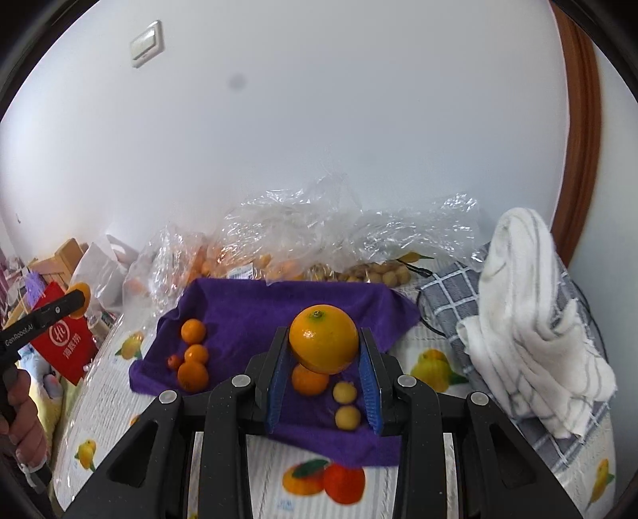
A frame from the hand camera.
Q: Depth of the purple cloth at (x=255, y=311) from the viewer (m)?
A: 0.365 m.
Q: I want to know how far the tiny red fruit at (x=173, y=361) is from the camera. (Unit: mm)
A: 285 mm.
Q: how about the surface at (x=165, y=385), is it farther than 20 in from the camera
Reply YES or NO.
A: NO.
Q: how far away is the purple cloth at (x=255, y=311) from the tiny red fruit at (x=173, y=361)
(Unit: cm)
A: 15.1 cm.
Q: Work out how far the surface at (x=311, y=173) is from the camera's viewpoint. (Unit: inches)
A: 15.1 in.
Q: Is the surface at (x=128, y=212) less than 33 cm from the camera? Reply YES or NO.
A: NO.
